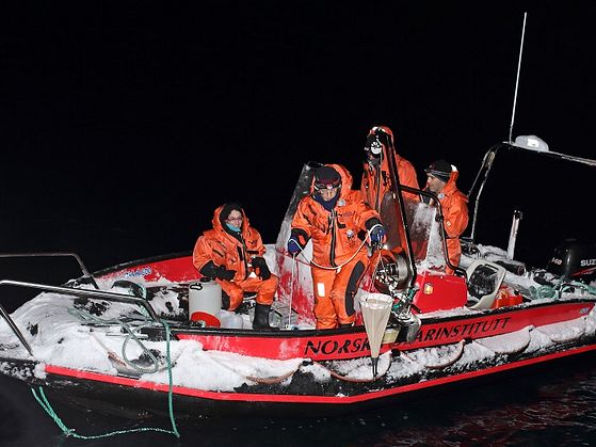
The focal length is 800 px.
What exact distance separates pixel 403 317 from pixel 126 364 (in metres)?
2.01

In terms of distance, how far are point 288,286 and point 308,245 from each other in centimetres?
39

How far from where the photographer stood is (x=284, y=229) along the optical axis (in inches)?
273

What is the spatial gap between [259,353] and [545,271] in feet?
11.6

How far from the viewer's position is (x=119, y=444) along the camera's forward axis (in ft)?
18.3

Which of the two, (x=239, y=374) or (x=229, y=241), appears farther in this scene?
(x=229, y=241)

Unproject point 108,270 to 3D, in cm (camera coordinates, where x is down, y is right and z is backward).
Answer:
(38, -154, -654)

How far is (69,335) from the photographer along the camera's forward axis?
210 inches

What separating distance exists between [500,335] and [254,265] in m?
2.13

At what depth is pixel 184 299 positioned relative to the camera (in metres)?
6.62

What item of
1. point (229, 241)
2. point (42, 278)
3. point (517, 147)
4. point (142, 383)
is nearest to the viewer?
point (142, 383)

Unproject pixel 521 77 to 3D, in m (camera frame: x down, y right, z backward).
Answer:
(-5.18, 7.95, -28.33)

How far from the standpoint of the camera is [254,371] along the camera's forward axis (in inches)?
216

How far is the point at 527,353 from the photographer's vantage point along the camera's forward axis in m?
6.66

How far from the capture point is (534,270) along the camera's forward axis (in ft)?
26.1

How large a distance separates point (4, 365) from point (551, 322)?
449 centimetres

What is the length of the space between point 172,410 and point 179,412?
0.09m

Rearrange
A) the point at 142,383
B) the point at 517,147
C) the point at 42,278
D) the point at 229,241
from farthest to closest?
the point at 42,278 > the point at 517,147 > the point at 229,241 > the point at 142,383

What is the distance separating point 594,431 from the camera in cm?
632

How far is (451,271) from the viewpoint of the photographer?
22.2ft

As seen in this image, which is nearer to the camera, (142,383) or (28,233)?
(142,383)

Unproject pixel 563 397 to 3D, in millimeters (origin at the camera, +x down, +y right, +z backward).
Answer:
(1494, 2282, -6855)
